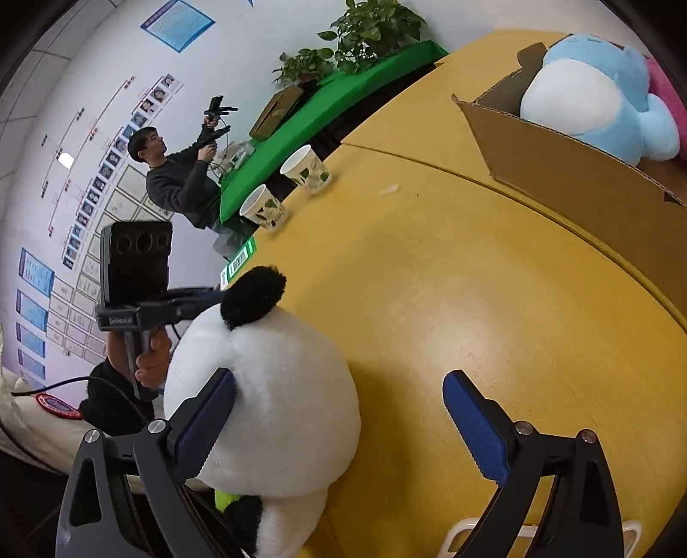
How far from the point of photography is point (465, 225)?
0.183m

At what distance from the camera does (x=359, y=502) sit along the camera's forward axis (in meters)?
0.134

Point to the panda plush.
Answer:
(280,408)

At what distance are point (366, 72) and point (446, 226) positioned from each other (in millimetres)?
1092

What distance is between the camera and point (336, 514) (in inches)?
5.39

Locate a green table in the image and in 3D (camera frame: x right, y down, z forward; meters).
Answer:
(343, 98), at (0.005, -0.734, 0.791)

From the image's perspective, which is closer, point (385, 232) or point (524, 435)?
point (524, 435)

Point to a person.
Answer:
(180, 180)

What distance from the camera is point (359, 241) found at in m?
0.255

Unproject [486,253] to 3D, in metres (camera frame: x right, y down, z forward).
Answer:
(0.099, -0.028, 0.161)

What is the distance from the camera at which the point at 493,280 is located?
15.0cm

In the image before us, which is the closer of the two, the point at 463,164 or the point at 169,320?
the point at 169,320

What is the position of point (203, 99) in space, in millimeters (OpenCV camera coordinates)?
(-1123, -1579, 1488)

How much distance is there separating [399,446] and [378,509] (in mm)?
46

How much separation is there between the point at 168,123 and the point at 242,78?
0.708m

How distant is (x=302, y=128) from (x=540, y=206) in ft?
3.018

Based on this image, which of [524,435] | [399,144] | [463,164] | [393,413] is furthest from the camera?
[399,144]

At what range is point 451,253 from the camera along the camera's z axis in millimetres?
180

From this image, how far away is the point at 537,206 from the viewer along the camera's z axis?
5.96 inches

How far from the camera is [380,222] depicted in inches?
9.74
